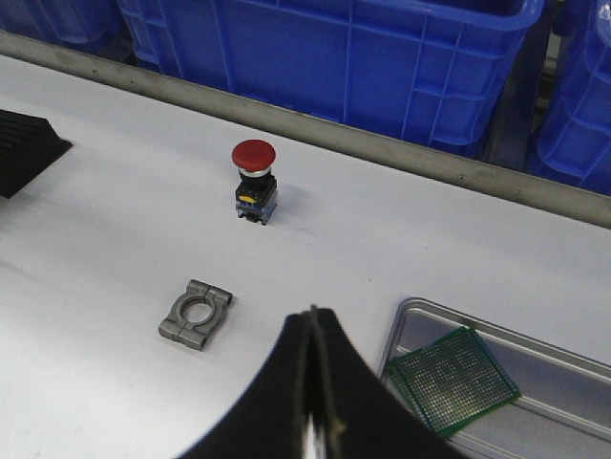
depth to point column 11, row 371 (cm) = 34.6
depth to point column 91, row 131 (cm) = 53.2
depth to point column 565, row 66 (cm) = 42.2
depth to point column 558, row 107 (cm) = 41.1
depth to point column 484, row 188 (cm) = 47.9
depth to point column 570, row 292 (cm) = 40.2
